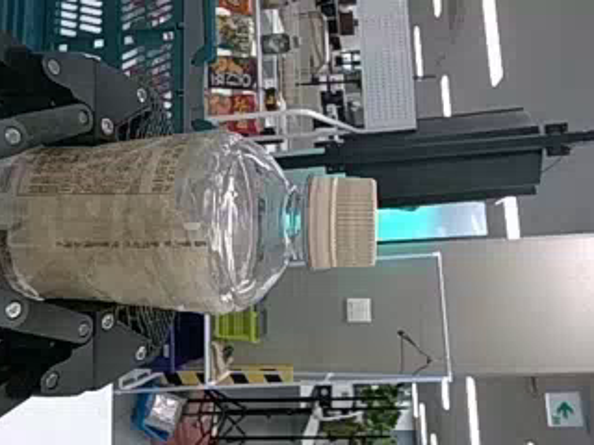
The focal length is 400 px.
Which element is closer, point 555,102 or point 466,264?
point 466,264

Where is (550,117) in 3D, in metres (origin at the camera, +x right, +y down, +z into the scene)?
(2.016, -0.835, 3.062)

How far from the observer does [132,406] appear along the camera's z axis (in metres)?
2.18

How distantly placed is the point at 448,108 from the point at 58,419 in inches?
245.38

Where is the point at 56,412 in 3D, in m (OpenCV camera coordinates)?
(-0.345, 0.274, 0.599)

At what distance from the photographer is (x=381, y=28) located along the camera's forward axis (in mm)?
1555

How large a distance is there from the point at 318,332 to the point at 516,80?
3142mm

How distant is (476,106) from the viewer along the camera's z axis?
4.76 m

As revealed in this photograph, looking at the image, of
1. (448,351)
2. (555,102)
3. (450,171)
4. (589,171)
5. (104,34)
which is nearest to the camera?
(104,34)

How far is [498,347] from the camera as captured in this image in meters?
1.96

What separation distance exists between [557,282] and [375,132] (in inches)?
50.30

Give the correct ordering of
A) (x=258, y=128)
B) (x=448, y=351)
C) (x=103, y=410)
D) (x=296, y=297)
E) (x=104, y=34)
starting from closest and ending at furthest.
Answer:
1. (x=104, y=34)
2. (x=103, y=410)
3. (x=258, y=128)
4. (x=448, y=351)
5. (x=296, y=297)

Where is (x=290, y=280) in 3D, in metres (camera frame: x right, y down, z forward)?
(-0.031, 0.319, 2.211)

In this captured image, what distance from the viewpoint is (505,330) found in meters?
1.96

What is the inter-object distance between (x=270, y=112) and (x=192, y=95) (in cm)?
82.6

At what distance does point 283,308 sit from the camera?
2195 mm

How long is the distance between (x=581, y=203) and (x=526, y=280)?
105.8 centimetres

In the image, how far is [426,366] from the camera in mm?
1977

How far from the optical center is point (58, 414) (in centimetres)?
60.0

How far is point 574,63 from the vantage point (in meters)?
2.73

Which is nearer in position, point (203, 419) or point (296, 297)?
point (296, 297)

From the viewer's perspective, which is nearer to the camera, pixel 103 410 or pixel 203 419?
pixel 103 410

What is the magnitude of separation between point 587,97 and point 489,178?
71.40 inches
